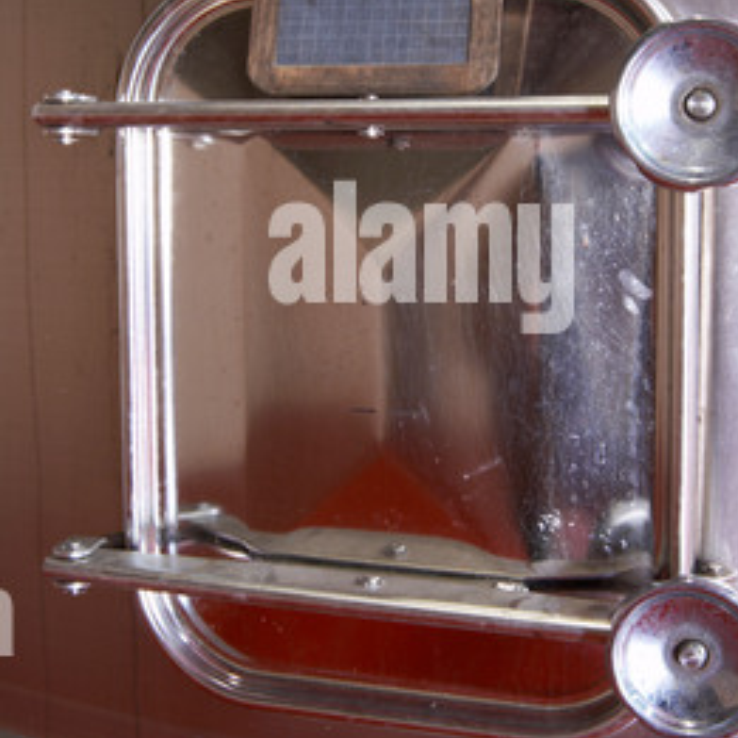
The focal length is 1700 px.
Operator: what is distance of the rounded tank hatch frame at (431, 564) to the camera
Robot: 120.1cm
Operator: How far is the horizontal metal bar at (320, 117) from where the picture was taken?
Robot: 113.7cm
